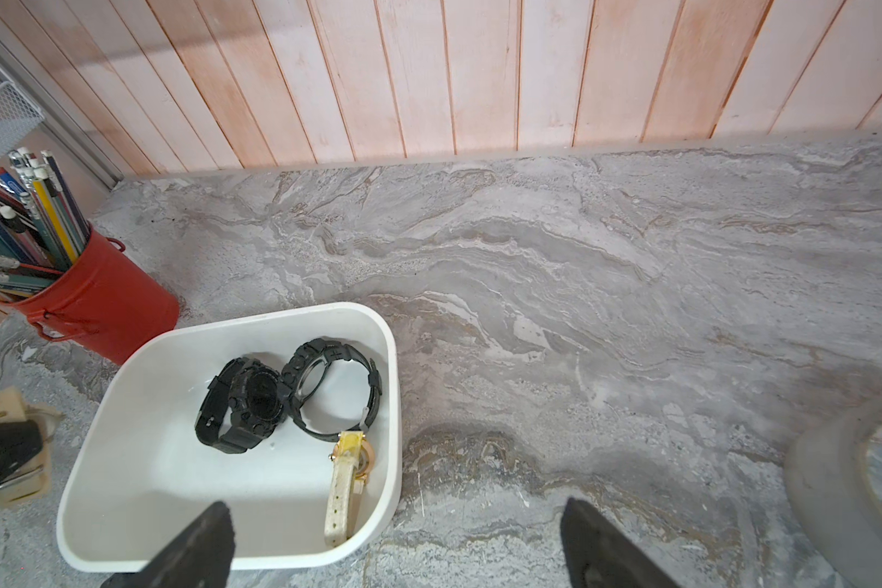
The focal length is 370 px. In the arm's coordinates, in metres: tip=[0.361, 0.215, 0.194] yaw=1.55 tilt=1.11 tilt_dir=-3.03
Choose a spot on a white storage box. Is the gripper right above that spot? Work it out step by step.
White storage box: at (148, 476)
Where the gripper would land: (473, 571)
Error right in the image ≈ -0.272 m
Error up in the image ≈ 0.064 m
Image right, in the arm's axes = (cos(yaw), sin(yaw)) = (cos(1.55), sin(1.55)) = (0.021, 1.000)
Image up, in the arm's axes = (-sin(yaw), cos(yaw)) = (-1.000, 0.021)
Move = error right × image right + error up × image up = -0.272 × (0.021, 1.000) + 0.064 × (-1.000, 0.021) = (-0.070, -0.271) m
Target = tip + move = (0.361, 0.215) + (-0.070, -0.271) = (0.291, -0.056) m
Length of the move = √((-0.070)² + (-0.271)²) = 0.280 m
Lined up (within 0.02 m)? 0.280 ≥ 0.02, so no
